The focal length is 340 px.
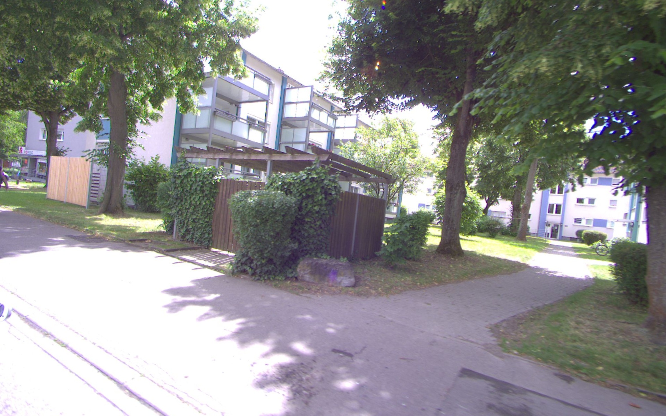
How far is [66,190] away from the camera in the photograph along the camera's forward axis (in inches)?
584

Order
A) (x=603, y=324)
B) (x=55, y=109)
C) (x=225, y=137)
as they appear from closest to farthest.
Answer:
(x=603, y=324), (x=225, y=137), (x=55, y=109)

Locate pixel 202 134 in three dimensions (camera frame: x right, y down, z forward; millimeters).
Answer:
(-6608, -3990, 17128)

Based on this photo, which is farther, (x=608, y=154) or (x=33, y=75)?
(x=33, y=75)

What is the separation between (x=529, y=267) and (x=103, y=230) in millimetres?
13019

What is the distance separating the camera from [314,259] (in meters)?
6.34

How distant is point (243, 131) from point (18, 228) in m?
10.9

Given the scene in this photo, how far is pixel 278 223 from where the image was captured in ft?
19.2

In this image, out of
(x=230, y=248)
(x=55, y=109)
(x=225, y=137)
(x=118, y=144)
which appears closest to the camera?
(x=230, y=248)

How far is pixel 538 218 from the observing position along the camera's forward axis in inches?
1910

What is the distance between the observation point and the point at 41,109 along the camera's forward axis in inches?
846

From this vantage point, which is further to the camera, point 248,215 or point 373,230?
point 373,230

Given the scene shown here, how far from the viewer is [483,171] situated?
3344cm

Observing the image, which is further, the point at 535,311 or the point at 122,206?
the point at 122,206

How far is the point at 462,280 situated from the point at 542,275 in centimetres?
368

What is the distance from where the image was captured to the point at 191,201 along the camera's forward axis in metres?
8.41

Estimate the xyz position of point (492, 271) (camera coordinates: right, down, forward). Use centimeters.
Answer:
(447, 147, 965)

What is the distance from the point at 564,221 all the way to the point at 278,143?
4247 cm

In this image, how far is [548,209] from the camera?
4779 centimetres

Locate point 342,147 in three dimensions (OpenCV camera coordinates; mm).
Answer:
(588, -4936, 25107)

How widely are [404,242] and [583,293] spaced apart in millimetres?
4142

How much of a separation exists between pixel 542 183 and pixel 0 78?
41898 mm

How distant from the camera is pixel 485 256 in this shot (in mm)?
12390
